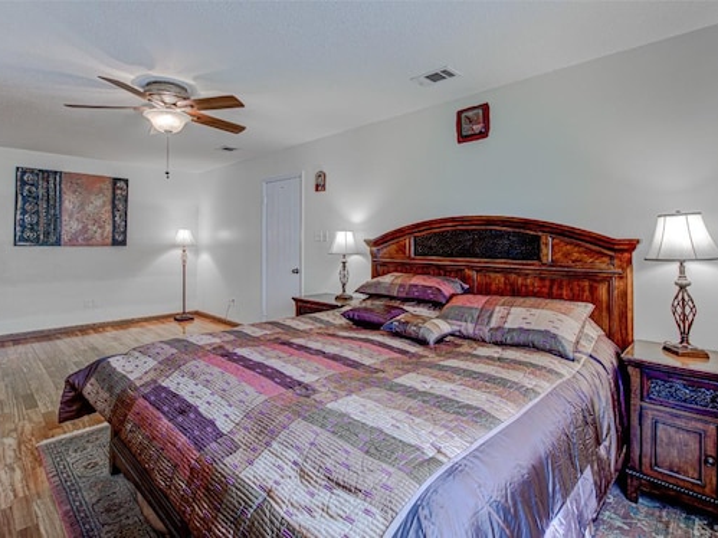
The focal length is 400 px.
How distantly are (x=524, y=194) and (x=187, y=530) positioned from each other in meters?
2.74

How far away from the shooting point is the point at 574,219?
267 cm

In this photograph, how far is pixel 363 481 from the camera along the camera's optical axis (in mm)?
932

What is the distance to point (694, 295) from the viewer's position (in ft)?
7.43

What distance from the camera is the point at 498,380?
1595 millimetres

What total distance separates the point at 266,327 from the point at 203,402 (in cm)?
114

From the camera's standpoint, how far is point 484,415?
1274 millimetres

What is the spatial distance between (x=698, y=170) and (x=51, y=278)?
6711 millimetres

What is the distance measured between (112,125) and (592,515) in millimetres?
4672

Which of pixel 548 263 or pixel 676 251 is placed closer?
pixel 676 251

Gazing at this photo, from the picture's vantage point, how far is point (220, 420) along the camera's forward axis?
1.29m

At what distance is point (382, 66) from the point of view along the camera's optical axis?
2.65 meters

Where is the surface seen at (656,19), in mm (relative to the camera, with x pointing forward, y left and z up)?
(2131, -1562, 1311)

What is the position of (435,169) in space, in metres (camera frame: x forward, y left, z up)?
(3.38, -0.64, 0.85)

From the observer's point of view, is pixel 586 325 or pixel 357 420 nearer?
pixel 357 420

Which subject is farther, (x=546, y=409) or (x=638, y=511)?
(x=638, y=511)

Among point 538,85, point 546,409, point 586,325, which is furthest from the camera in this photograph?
point 538,85

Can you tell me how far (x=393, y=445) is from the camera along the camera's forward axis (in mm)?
1064

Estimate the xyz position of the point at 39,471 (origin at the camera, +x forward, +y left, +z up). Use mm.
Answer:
(2148, 1769, -1119)

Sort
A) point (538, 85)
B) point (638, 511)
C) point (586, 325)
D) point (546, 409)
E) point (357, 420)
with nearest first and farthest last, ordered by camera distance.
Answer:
point (357, 420) < point (546, 409) < point (638, 511) < point (586, 325) < point (538, 85)

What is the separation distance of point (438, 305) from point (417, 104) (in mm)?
1738

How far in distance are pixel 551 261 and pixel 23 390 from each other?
431 cm

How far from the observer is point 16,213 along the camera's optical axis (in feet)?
16.0
